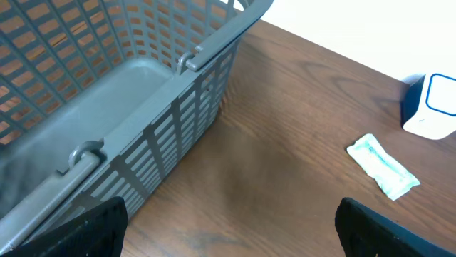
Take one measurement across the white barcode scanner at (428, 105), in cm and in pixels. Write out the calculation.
Actual span ≈ 13.7 cm
Edge pixels: (428, 74), (428, 138)
Apparent span = 138 - 74 = 64 px
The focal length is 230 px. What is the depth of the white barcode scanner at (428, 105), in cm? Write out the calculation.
Distance from the camera = focal length · actual span / apparent span = 230 · 13.7 / 64 = 49.2 cm
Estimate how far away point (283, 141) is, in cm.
47.4
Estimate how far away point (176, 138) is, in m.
0.297
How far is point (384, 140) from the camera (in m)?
0.500
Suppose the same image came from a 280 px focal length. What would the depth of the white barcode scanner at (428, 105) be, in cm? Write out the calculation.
Distance from the camera = focal length · actual span / apparent span = 280 · 13.7 / 64 = 59.9 cm
